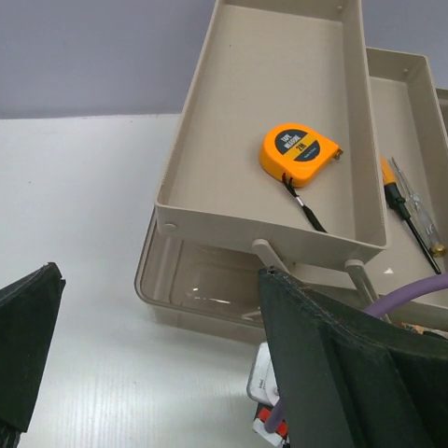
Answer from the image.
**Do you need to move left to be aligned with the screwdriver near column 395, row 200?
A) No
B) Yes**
A

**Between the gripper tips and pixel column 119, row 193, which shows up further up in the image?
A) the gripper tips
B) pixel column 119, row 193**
B

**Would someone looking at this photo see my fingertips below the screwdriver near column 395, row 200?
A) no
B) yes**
B

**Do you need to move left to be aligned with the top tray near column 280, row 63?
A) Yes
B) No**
B

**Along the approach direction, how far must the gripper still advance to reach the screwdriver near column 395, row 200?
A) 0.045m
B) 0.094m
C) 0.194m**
C

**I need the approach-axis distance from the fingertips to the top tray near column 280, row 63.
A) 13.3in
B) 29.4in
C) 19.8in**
A

